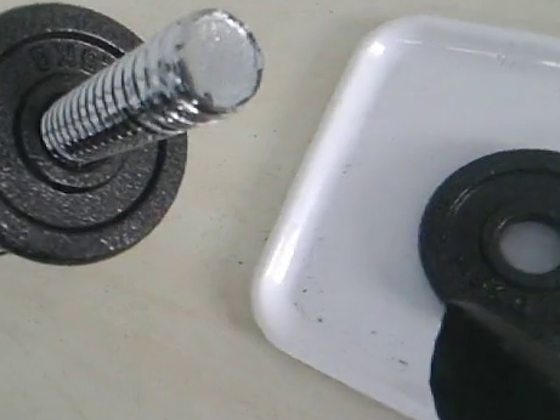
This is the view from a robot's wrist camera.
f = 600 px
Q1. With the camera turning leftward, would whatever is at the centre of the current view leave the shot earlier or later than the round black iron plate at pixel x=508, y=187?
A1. Later

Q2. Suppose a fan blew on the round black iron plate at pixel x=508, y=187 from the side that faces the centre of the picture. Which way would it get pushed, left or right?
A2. Right

